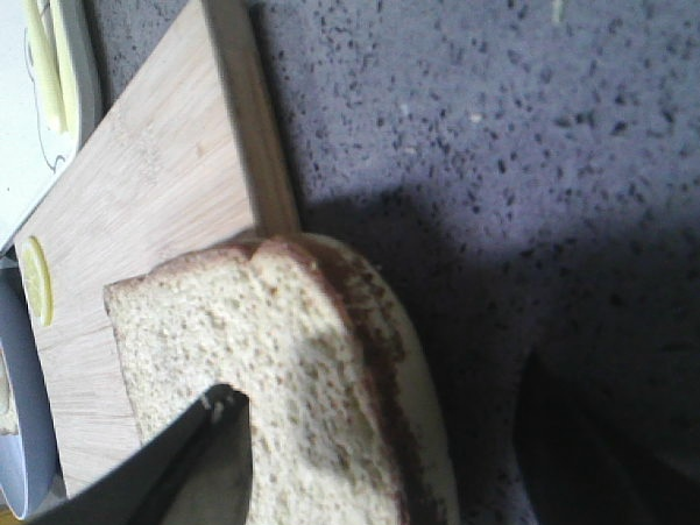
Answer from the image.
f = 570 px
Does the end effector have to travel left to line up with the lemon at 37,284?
yes

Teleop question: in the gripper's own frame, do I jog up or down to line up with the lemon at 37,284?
down

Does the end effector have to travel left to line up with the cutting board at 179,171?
yes

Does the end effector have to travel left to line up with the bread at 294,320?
yes

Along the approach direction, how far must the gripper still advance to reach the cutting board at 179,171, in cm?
about 10.0 cm

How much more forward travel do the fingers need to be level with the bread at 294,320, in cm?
about 1.9 cm

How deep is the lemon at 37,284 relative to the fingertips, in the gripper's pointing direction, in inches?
about 9.0 in

